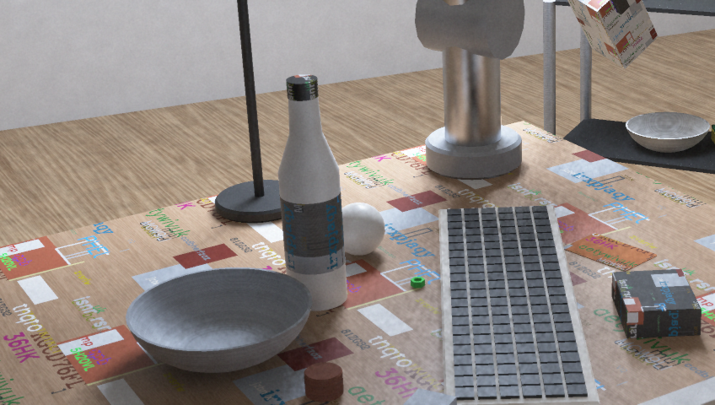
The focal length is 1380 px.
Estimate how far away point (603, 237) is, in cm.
149.6
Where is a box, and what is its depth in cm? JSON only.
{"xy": [656, 304], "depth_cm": 128.4}
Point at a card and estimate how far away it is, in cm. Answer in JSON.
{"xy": [610, 251], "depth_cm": 146.1}
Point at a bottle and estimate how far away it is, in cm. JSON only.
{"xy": [311, 200], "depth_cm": 132.8}
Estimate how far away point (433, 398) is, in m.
1.134
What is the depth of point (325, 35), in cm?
456.6
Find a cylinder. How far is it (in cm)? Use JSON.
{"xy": [324, 381], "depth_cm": 119.8}
